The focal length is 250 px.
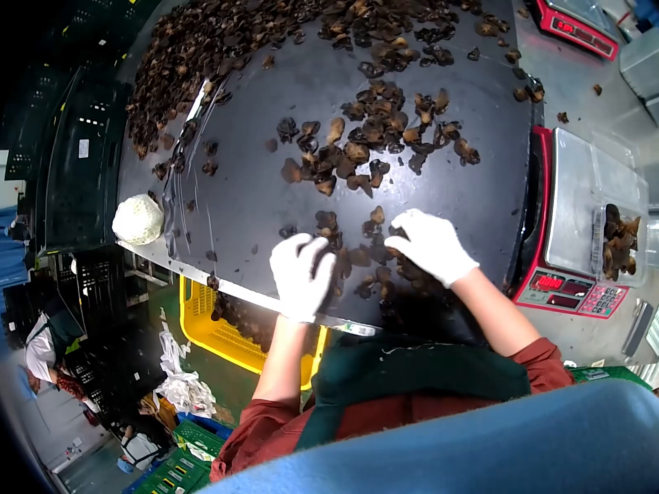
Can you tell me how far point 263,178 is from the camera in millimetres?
460

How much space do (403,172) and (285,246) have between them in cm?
22.9

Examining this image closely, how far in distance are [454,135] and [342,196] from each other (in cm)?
22.3

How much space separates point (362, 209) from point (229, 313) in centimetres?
82.2

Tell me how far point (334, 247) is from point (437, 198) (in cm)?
19.3

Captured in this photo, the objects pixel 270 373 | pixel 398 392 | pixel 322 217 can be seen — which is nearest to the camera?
pixel 398 392

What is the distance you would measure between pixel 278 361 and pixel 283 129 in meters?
0.39

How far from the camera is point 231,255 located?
0.50 metres

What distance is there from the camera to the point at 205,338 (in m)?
0.88

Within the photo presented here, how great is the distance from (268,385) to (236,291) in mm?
218

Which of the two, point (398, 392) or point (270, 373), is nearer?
point (398, 392)

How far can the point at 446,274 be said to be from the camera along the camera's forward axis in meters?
0.32

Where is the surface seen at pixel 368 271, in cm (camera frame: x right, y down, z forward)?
(6.5, 4.1, 42.6)

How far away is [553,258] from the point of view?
0.837ft

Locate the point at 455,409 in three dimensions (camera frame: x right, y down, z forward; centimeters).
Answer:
(11.1, 15.2, 17.7)

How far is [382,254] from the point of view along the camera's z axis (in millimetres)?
418

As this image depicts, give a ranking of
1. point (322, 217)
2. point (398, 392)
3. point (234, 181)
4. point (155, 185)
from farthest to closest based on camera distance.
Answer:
point (155, 185) > point (234, 181) > point (322, 217) > point (398, 392)

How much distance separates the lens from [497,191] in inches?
14.34

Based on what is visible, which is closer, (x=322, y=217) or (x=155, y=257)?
(x=322, y=217)

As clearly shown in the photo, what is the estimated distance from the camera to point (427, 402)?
7.61 inches

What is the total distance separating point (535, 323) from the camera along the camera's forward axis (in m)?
0.36

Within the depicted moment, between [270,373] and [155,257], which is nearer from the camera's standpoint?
[270,373]

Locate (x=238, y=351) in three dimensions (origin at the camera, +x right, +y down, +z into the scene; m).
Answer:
(-0.365, 0.399, 0.886)
